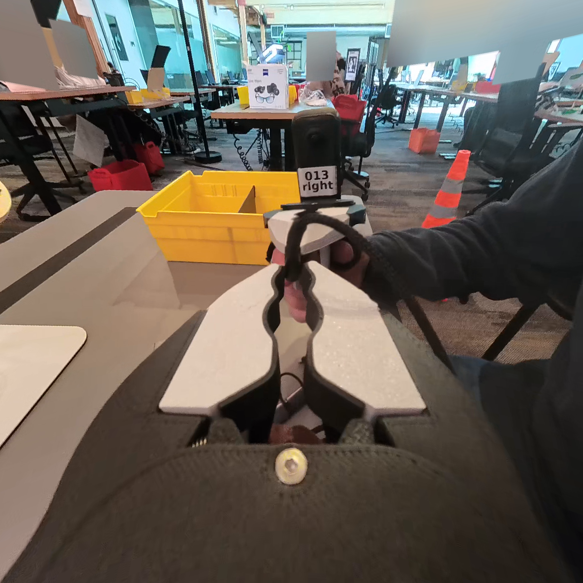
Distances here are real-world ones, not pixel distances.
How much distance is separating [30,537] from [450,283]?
1.555ft

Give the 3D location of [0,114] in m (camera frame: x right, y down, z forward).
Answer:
(-1.901, -1.169, 1.685)

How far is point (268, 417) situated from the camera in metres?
0.25

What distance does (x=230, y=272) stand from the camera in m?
0.45

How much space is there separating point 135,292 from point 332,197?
33.3 centimetres

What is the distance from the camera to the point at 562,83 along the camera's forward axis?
7.045ft

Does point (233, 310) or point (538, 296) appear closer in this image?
point (233, 310)

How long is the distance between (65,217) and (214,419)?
0.79 metres

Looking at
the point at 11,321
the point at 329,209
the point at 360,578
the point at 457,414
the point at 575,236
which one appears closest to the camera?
the point at 360,578

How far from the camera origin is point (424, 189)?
2767 millimetres

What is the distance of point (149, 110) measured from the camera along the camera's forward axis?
2808mm

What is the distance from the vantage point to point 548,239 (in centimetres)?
28.8

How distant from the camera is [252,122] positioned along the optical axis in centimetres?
161.7

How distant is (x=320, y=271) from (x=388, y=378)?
0.187 ft

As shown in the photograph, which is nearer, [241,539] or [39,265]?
[241,539]

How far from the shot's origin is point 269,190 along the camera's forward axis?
56.2cm

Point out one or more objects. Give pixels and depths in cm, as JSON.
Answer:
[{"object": "grey table", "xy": [84, 272], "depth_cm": 45.2}, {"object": "yellow bin", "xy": [198, 235], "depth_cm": 42.4}]

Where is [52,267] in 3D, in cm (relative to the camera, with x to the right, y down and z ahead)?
(-42.4, -4.5, 46.3)
